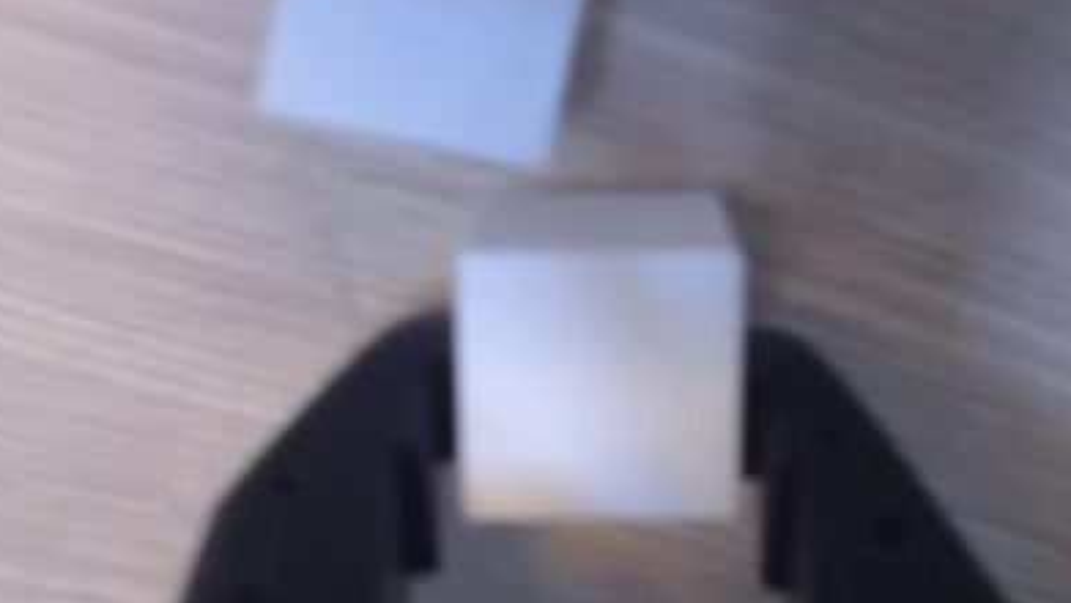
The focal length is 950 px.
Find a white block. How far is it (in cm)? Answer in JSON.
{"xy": [598, 302], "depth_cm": 10.8}
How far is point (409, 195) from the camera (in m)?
0.12
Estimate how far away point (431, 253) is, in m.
0.13
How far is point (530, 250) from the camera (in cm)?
10.8
